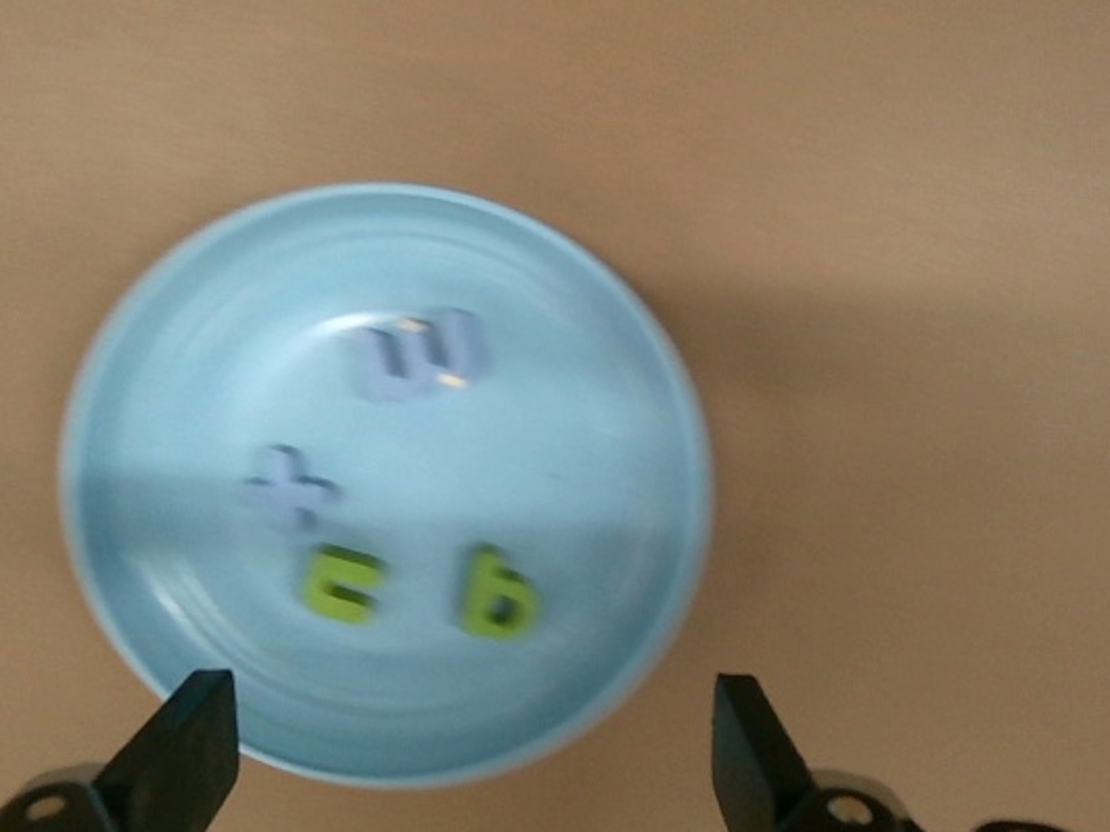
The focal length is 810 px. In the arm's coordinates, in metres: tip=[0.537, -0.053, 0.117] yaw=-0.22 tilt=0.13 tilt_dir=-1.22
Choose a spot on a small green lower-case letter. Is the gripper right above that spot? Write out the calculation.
Small green lower-case letter: pixel (502, 603)
Spot straight below the gripper: (470, 523)
Offset right in the picture ≈ 0.010 m
Offset up in the picture ≈ -0.028 m
Picture right, in the arm's axes = (cos(yaw), sin(yaw)) = (cos(-0.22), sin(-0.22)) = (0.976, -0.218)
Picture up, in the arm's axes = (-sin(yaw), cos(yaw)) = (0.218, 0.976)
Move = offset right × picture right + offset up × picture up = 0.010 × (0.976, -0.218) + (-0.028) × (0.218, 0.976) = (0.004, -0.030) m
New position = tip + move = (0.537, -0.053) + (0.004, -0.030) = (0.541, -0.083) m
Length of the move = √(0.004² + (-0.030)²) = 0.030 m
Lined up (within 0.02 m)? 0.030 ≥ 0.02, so no
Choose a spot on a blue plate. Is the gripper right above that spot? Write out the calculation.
Blue plate: pixel (385, 471)
Spot straight below the gripper: (470, 523)
Offset right in the picture ≈ -0.028 m
Offset up in the picture ≈ 0.020 m
Picture right, in the arm's axes = (cos(yaw), sin(yaw)) = (cos(-0.22), sin(-0.22)) = (0.976, -0.218)
Picture up, in the arm's axes = (-sin(yaw), cos(yaw)) = (0.218, 0.976)
Move = offset right × picture right + offset up × picture up = -0.028 × (0.976, -0.218) + 0.020 × (0.218, 0.976) = (-0.023, 0.026) m
New position = tip + move = (0.537, -0.053) + (-0.023, 0.026) = (0.514, -0.027) m
Length of the move = √((-0.023)² + 0.026²) = 0.035 m
Lined up (within 0.02 m)? 0.035 ≥ 0.02, so no
